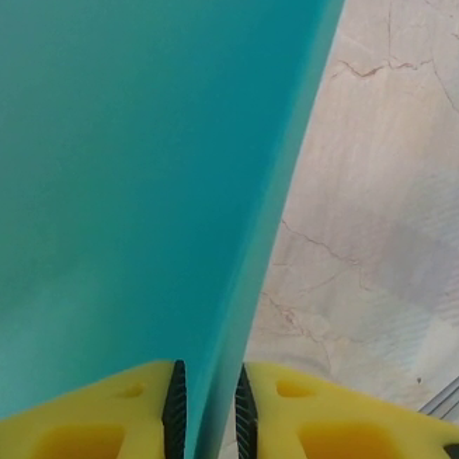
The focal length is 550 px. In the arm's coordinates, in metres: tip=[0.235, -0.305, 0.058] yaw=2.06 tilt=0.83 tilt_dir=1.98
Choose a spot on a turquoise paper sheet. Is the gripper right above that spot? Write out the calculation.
Turquoise paper sheet: pixel (127, 3)
Going straight down, the gripper lands at: (78, 291)
Error right in the picture: about 0.020 m
Error up in the picture: about 0.054 m
Picture right, in the arm's axes = (cos(yaw), sin(yaw)) = (cos(2.06), sin(2.06)) = (-0.470, 0.883)
Picture up, in the arm's axes = (-sin(yaw), cos(yaw)) = (-0.883, -0.470)
Move = error right * picture right + error up * picture up = 0.020 * (-0.470, 0.883) + 0.054 * (-0.883, -0.470) = (-0.057, -0.008) m
New position = tip + move = (0.235, -0.305) + (-0.057, -0.008) = (0.178, -0.313) m
Distance to move = sqrt((-0.057)^2 + (-0.008)^2) = 0.058 m
Lined up (within 0.02 m)? 0.058 >= 0.02, so no
